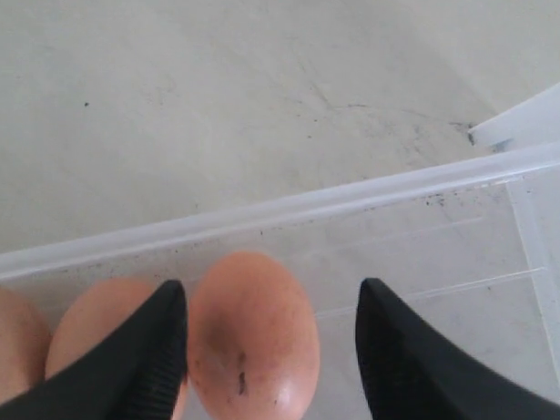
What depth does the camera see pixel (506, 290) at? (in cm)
18.4 cm

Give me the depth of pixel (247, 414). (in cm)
12.8 cm

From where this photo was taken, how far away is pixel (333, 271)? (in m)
0.180 m

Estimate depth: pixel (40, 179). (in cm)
17.6 cm

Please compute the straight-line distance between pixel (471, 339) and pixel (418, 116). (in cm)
9.1 cm

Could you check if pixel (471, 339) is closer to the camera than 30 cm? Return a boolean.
true

